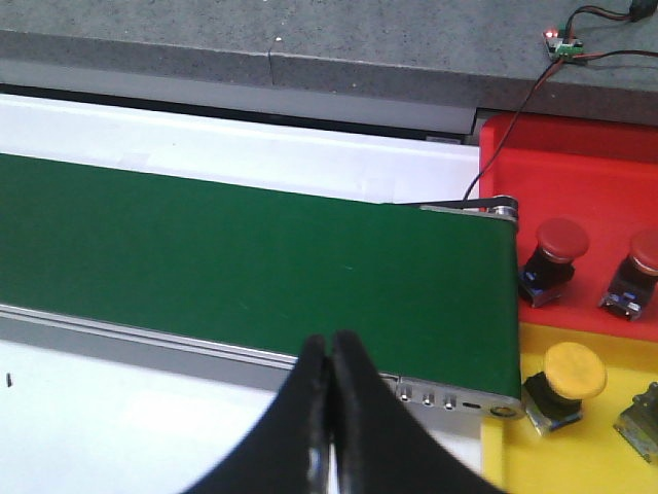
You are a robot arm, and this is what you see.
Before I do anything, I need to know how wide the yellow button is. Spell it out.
four centimetres
